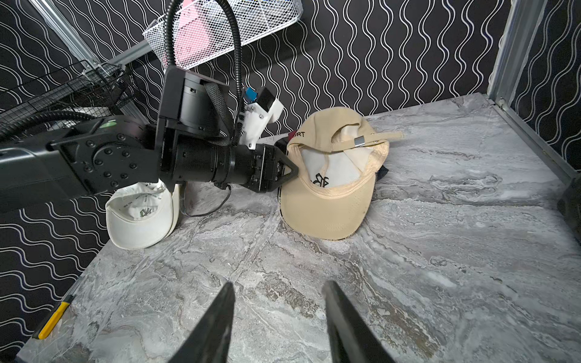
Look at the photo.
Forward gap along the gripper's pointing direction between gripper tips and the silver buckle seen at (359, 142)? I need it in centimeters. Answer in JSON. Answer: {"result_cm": 35.3}
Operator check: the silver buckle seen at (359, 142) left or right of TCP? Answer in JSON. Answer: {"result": "right"}
